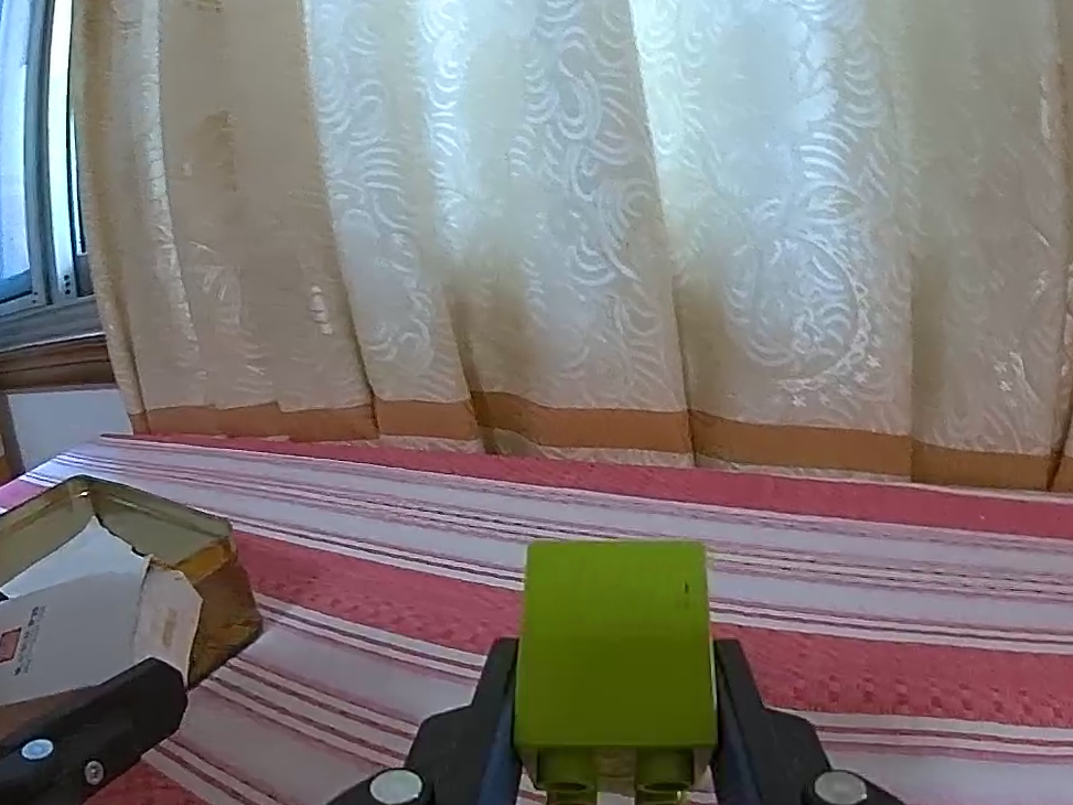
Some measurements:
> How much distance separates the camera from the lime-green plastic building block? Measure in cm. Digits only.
10.6
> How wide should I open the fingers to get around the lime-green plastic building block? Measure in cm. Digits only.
3.1
